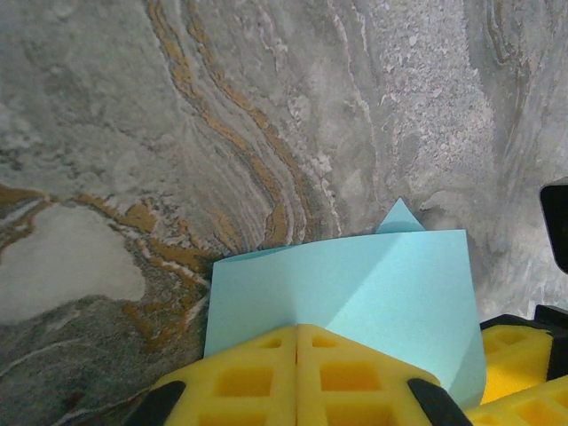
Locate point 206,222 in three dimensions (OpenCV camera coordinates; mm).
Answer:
(-16, 2, 69)

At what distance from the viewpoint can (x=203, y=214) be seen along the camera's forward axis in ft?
0.22

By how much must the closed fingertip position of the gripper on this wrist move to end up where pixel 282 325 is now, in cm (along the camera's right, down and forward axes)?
(-0.3, -0.7, -0.7)

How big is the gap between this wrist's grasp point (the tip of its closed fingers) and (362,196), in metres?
0.04

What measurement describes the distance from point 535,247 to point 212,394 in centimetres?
28.9

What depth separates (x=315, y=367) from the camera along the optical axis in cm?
6.8

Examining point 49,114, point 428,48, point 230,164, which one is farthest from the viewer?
point 428,48

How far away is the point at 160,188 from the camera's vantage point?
0.199 ft

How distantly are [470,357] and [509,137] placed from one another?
11.0 cm

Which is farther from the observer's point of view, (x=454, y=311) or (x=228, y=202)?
(x=454, y=311)

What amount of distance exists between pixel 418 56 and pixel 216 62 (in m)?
0.07

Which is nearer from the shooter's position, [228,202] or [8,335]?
[8,335]

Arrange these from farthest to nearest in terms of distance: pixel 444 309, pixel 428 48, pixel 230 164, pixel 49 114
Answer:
pixel 444 309 → pixel 428 48 → pixel 230 164 → pixel 49 114

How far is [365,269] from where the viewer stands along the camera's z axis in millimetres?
104

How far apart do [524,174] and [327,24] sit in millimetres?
183

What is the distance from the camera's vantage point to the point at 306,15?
0.241 feet

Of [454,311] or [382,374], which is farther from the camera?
[454,311]

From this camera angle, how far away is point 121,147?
0.181ft

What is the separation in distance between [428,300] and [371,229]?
0.04 meters

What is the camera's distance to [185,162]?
0.206 ft

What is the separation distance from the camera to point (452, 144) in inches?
5.21

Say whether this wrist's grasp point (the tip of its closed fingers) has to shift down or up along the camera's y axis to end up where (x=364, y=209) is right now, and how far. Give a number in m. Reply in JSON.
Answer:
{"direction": "up", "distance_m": 0.036}

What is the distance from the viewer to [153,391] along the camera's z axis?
0.201 ft

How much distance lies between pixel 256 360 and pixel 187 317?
0.055 ft

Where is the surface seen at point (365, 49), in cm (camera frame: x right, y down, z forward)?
(2.0, -4.2, 8.8)

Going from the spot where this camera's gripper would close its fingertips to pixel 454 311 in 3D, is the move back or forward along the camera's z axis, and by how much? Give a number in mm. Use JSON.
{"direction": "forward", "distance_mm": 38}

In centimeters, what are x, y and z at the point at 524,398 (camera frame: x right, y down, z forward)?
(7.3, 5.7, 10.7)
